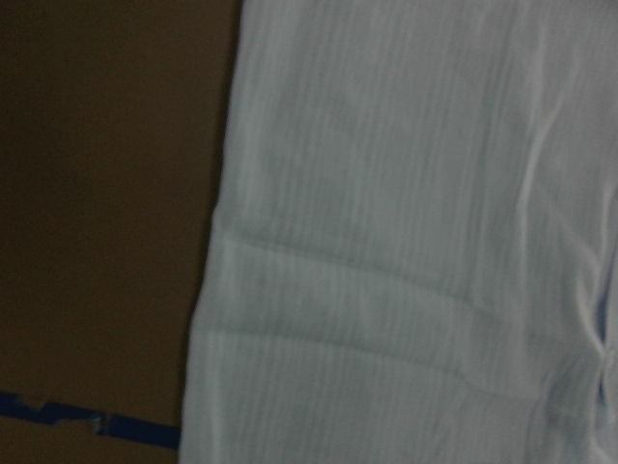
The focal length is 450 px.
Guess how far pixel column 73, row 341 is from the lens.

19.2 cm

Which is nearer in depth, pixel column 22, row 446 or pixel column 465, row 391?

pixel column 22, row 446

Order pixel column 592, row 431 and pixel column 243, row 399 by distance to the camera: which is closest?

pixel column 243, row 399

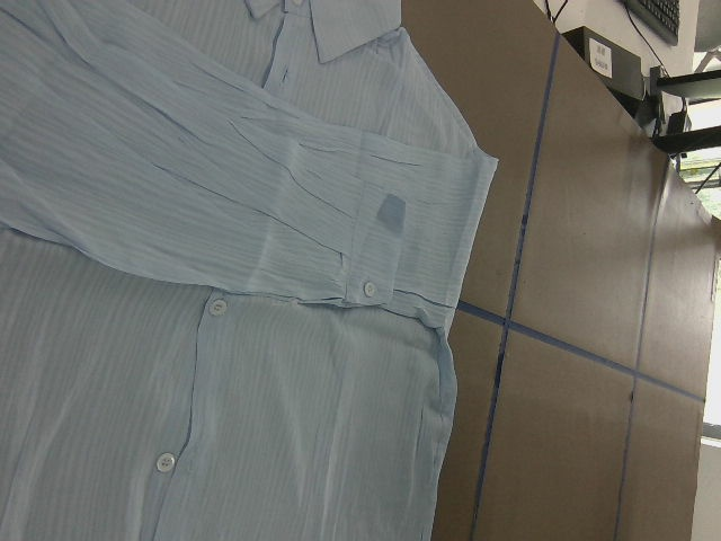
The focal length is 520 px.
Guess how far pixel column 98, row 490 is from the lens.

32.5 cm

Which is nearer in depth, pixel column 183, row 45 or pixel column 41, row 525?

pixel column 41, row 525

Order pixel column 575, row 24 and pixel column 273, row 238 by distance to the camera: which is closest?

pixel column 273, row 238

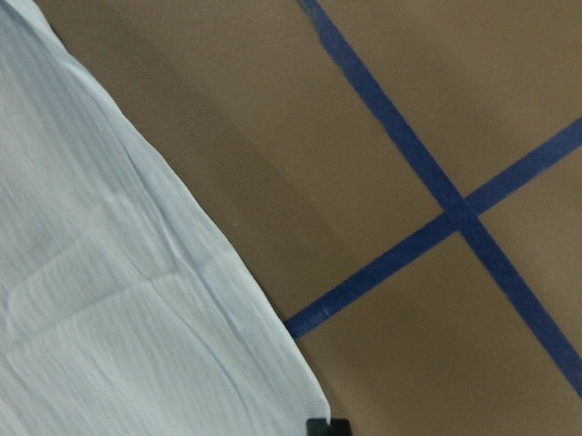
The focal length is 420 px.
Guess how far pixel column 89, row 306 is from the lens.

20.6 cm

